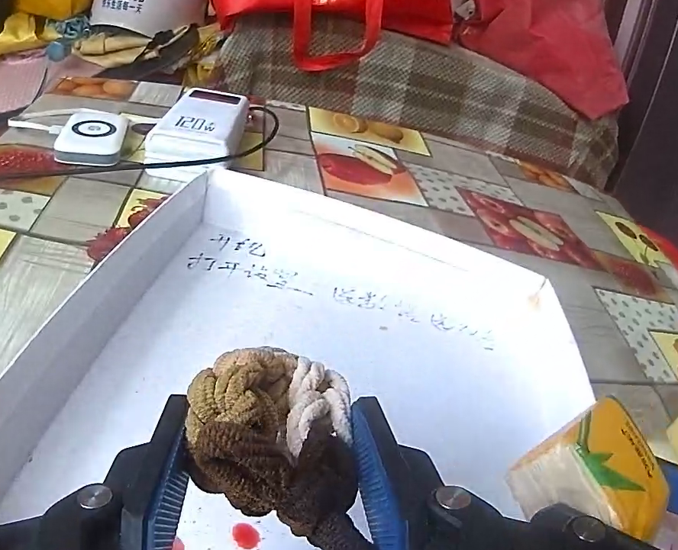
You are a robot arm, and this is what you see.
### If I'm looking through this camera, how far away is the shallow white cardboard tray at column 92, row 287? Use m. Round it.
0.18

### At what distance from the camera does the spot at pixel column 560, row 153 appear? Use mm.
754

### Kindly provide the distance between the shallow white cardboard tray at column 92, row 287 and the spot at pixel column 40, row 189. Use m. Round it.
0.17

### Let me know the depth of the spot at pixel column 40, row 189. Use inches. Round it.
11

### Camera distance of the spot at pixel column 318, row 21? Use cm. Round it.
62

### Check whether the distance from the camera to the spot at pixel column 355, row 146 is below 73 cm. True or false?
true

